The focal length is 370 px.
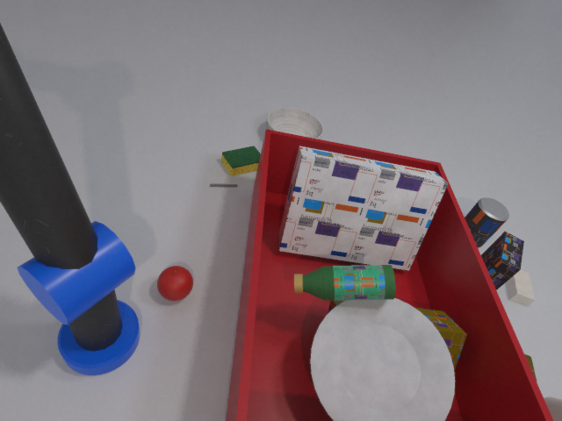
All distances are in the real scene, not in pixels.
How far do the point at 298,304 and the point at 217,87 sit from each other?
79.4 cm

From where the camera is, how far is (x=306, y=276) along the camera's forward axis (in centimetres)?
57.8

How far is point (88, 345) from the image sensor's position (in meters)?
0.521

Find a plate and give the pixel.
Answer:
[381, 364]

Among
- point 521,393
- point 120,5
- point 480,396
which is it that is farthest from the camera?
point 120,5

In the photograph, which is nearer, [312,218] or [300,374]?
[300,374]

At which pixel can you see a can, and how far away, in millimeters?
[486, 219], 844 millimeters

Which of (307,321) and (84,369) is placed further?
(307,321)

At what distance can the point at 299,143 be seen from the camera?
788 millimetres

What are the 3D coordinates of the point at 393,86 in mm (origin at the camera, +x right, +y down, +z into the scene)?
(452, -498, 1471)

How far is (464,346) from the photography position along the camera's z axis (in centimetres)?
63.2

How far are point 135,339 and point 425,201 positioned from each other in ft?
1.857

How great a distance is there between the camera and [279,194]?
2.933ft

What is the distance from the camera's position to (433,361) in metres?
0.546

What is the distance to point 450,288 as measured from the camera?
0.697m

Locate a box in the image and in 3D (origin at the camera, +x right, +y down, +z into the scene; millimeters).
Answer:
(358, 209), at (151, -3, 712)

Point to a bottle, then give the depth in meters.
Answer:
[349,282], 0.553 meters

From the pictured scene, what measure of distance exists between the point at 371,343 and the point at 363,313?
45mm

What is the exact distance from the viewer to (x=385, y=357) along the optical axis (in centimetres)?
55.5

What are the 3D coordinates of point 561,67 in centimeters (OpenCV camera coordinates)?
(163.5, -83.7, 213.9)

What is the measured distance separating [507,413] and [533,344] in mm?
297
